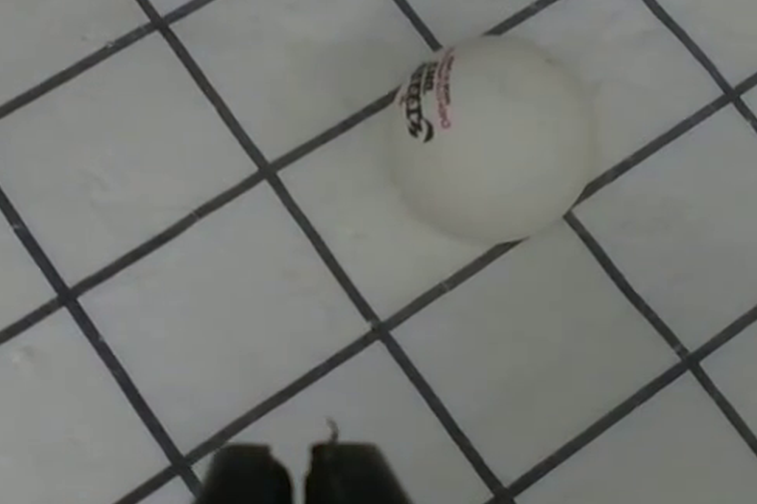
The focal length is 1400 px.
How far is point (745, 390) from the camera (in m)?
0.282
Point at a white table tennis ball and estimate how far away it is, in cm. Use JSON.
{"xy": [487, 121], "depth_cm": 25.5}
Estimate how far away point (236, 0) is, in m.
0.300
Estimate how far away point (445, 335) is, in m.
0.278
